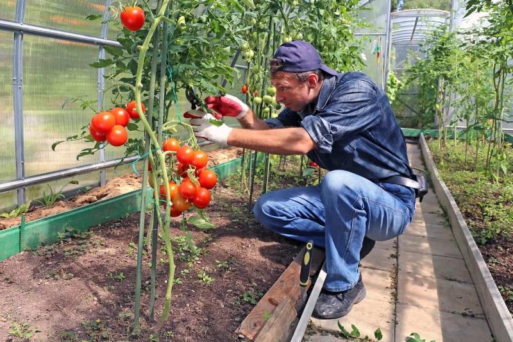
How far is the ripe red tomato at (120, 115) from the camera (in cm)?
159.6
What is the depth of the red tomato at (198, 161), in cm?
160.8
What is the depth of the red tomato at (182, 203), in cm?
161.2
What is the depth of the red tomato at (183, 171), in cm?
167.8
